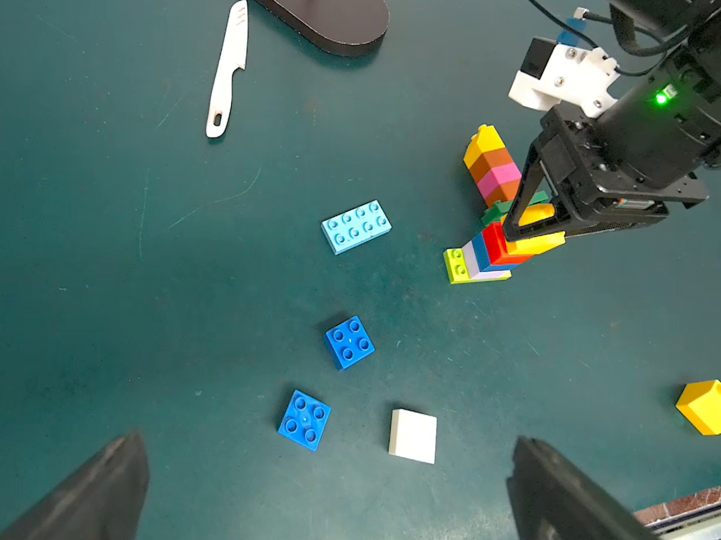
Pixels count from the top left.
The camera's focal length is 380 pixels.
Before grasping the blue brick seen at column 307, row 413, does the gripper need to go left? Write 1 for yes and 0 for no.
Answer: 1
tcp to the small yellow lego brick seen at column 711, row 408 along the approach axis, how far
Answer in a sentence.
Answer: The small yellow lego brick seen at column 711, row 408 is 18.3 cm ahead.
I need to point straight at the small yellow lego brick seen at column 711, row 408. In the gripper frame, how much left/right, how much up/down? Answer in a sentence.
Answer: To line the gripper up with the small yellow lego brick seen at column 711, row 408 in its own frame, it should move 34.4 cm right and 19.1 cm down.
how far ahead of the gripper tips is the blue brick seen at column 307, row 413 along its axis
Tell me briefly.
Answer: 15.2 cm in the pointing direction.
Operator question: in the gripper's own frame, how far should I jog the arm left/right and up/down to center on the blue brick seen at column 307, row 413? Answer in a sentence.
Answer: To line the gripper up with the blue brick seen at column 307, row 413 in its own frame, it should move 1.7 cm left and 16.0 cm down.
